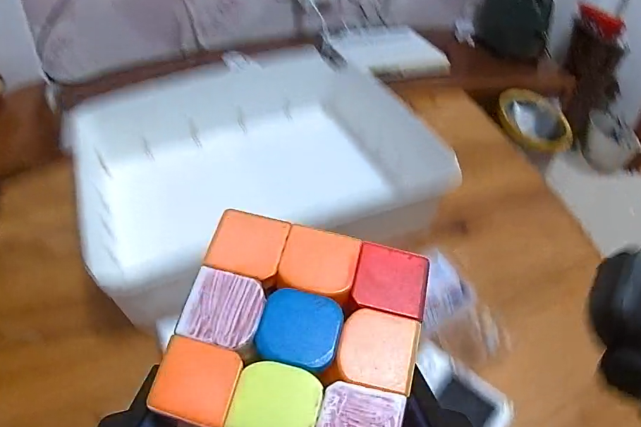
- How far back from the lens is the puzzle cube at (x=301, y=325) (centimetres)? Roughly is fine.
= 10
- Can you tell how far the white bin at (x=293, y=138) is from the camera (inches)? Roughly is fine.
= 19
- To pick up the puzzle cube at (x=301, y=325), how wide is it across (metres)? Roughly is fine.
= 0.02
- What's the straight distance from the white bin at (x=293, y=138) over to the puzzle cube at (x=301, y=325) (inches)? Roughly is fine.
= 17
